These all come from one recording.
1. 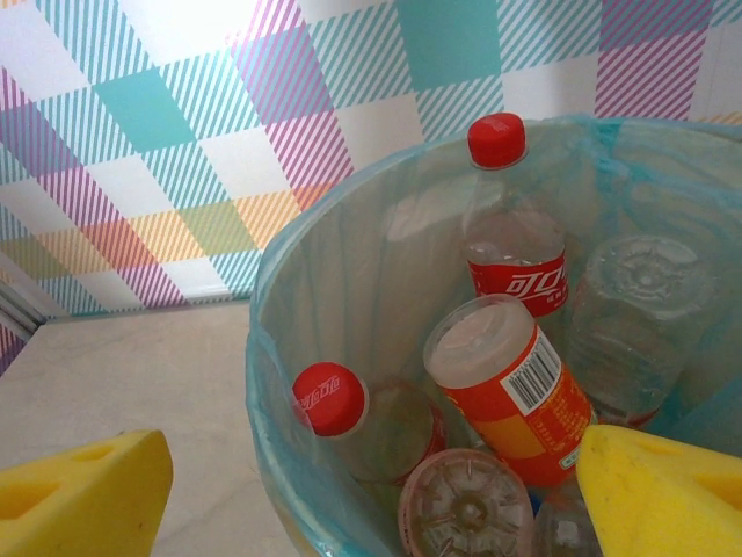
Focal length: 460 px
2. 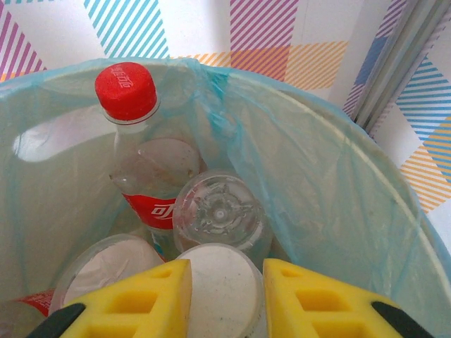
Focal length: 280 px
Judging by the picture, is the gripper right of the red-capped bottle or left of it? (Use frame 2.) Right
